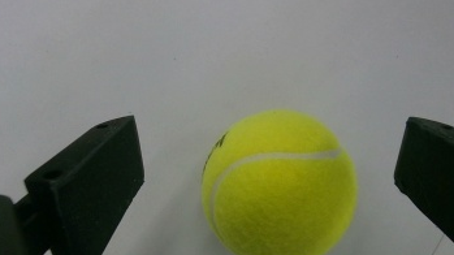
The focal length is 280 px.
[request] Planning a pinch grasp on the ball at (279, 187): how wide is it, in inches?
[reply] around 2.3 inches
